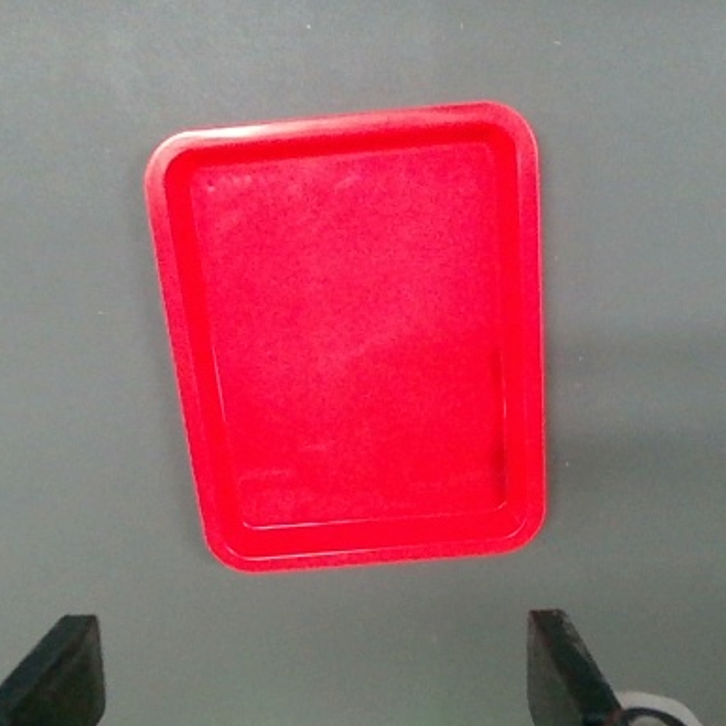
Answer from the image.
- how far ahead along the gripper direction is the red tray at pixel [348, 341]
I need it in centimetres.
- 39.2 cm.
